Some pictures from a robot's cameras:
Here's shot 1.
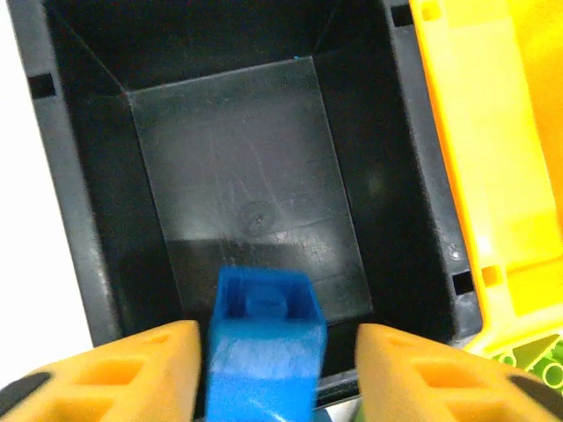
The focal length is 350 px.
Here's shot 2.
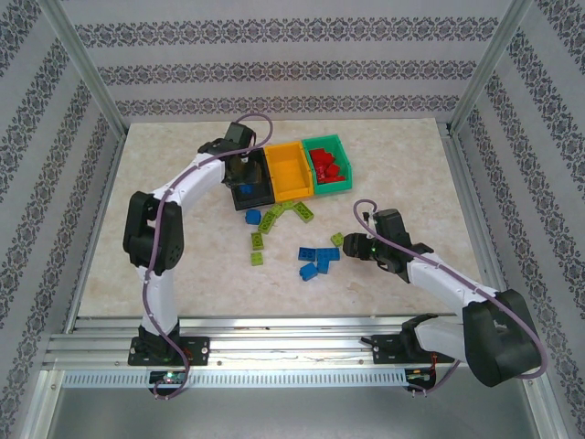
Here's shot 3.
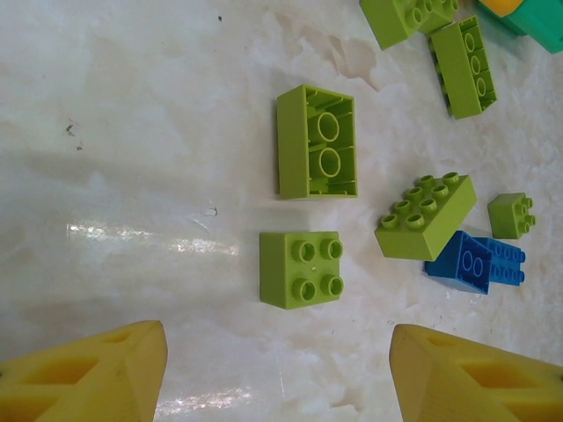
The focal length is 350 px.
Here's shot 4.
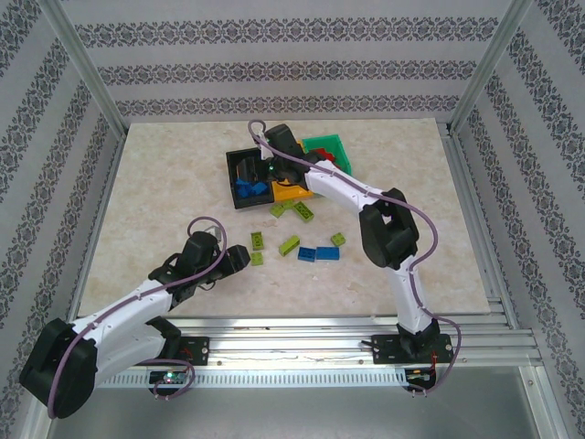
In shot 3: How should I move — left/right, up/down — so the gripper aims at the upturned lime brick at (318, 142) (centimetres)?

Right: 1.8 centimeters, then up: 3.2 centimeters.

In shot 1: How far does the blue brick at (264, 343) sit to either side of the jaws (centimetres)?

Left: 0.4 centimeters.

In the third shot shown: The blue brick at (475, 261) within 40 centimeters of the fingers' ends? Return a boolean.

True

